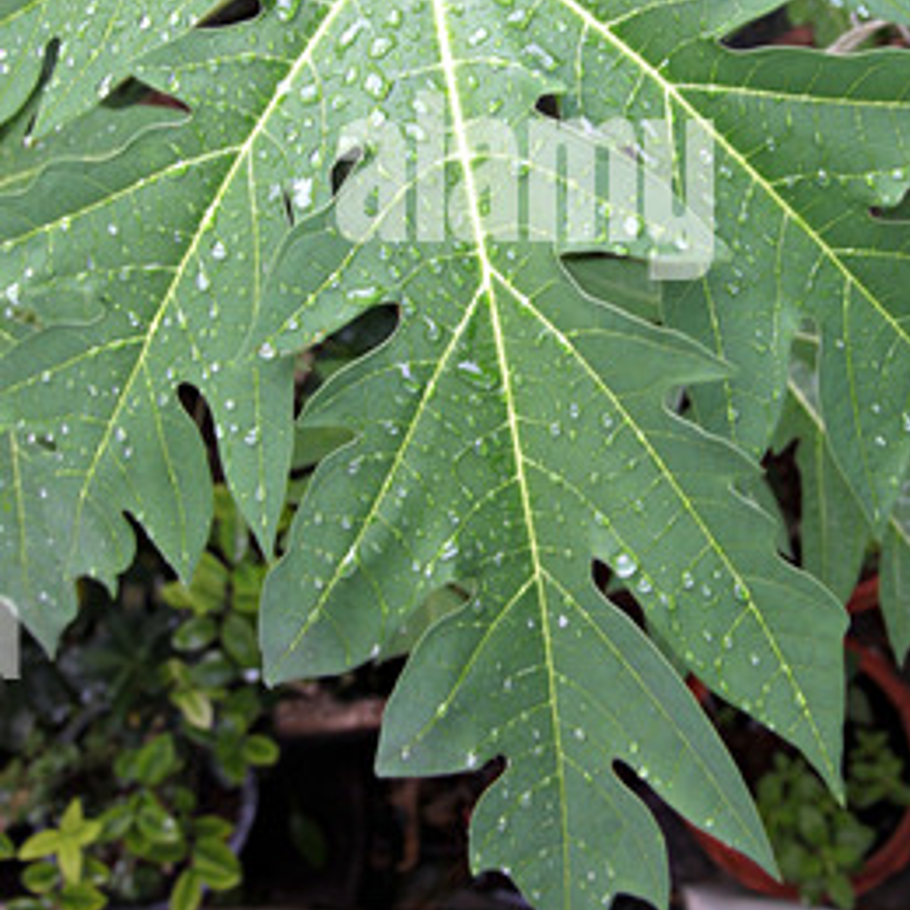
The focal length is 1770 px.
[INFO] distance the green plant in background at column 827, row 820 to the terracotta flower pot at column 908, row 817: 2.6 inches
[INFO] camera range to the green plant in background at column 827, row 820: 48.8 inches
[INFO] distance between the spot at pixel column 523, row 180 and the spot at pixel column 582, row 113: 1.6 inches
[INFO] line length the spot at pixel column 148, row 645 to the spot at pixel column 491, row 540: 21.7 inches
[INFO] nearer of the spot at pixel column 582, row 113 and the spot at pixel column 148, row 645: The spot at pixel column 582, row 113
